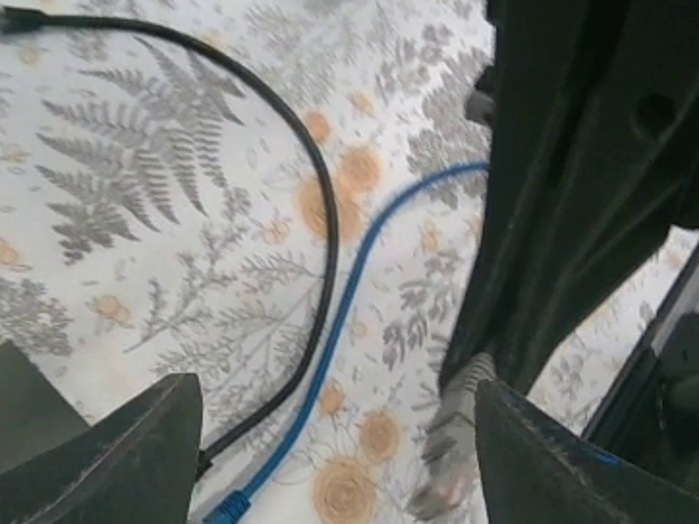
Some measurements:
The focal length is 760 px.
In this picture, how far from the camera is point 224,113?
454 millimetres
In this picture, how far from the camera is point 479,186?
553 millimetres
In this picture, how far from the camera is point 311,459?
412 millimetres
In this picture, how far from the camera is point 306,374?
429 millimetres
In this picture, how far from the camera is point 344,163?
492 millimetres
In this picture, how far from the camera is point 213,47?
461 millimetres
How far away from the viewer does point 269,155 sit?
462 millimetres
